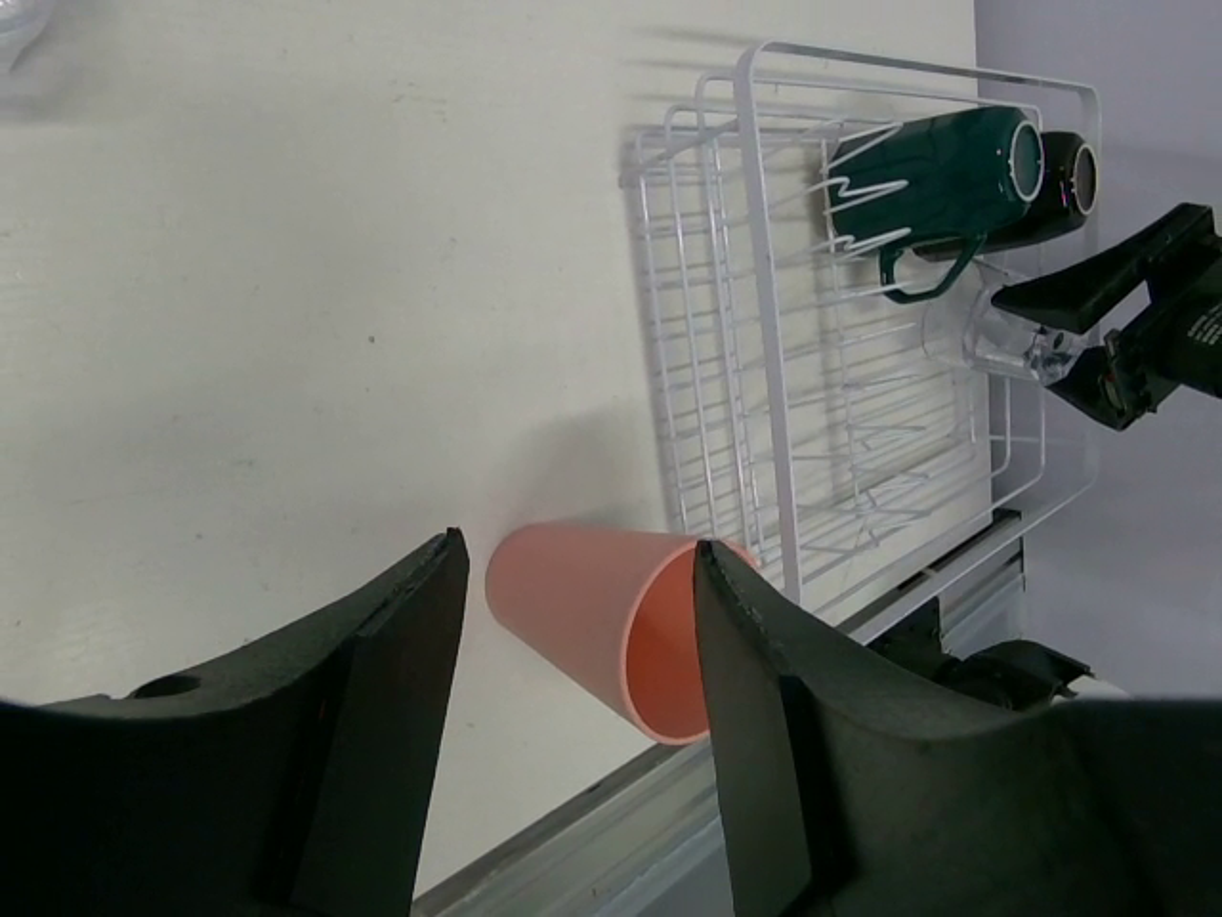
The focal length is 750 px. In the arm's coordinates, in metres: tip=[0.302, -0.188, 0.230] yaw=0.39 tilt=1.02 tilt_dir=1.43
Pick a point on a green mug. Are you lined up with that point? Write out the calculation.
Green mug: pixel (936, 172)
Going straight down, the gripper lands at: (269, 480)
Error right in the picture ~ 0.358 m
Error up in the picture ~ 0.181 m
Picture right, in the arm's axes = (cos(yaw), sin(yaw)) = (cos(0.39), sin(0.39)) = (0.925, 0.380)
Picture up, in the arm's axes = (-sin(yaw), cos(yaw)) = (-0.380, 0.925)
Move = error right * picture right + error up * picture up = 0.358 * (0.925, 0.380) + 0.181 * (-0.380, 0.925) = (0.262, 0.303) m
Goal = tip + move = (0.302, -0.188) + (0.262, 0.303) = (0.564, 0.115) m
Length of the move = sqrt(0.262**2 + 0.303**2) = 0.401 m
Lined up (within 0.02 m)? 0.401 >= 0.02, so no
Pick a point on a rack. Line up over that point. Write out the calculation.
Rack: pixel (736, 287)
Going straight down, the gripper lands at: (269, 480)
Error right in the picture ~ 0.288 m
Error up in the picture ~ 0.115 m
Picture right, in the arm's axes = (cos(yaw), sin(yaw)) = (cos(0.39), sin(0.39)) = (0.925, 0.380)
Picture up, in the arm's axes = (-sin(yaw), cos(yaw)) = (-0.380, 0.925)
Move = error right * picture right + error up * picture up = 0.288 * (0.925, 0.380) + 0.115 * (-0.380, 0.925) = (0.223, 0.216) m
Goal = tip + move = (0.302, -0.188) + (0.223, 0.216) = (0.525, 0.028) m
Length of the move = sqrt(0.223**2 + 0.216**2) = 0.310 m
Already lined up (within 0.02 m)? 0.310 >= 0.02, so no
